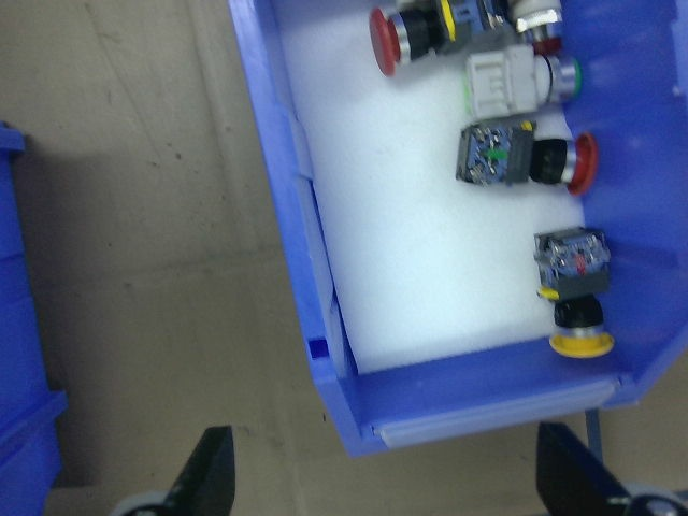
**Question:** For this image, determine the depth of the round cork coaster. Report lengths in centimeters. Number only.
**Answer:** round cork coaster not found

**Question:** depth from camera for pixel (x=374, y=385)
Report lengths in centimeters. Number only.
**Answer:** 34.3

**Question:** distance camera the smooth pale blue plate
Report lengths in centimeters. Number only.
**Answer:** not in this picture

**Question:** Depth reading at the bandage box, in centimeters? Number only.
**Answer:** not found

